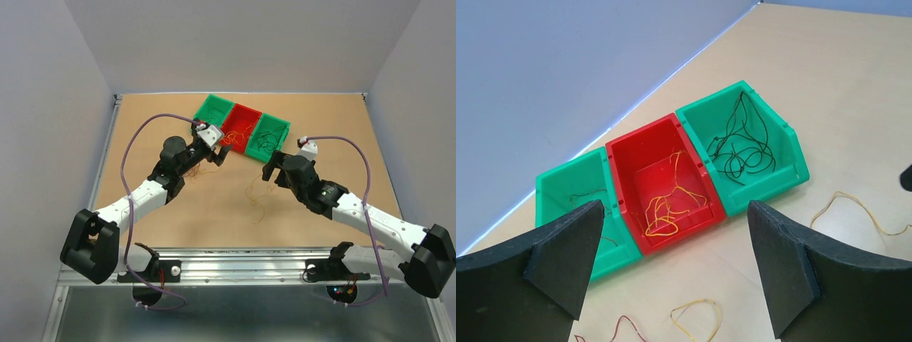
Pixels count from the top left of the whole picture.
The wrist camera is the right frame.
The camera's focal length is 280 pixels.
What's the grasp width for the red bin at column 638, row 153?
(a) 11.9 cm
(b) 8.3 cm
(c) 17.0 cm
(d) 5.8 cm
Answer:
(a)
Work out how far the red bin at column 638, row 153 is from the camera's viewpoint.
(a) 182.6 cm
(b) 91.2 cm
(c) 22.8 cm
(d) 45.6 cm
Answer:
(d)
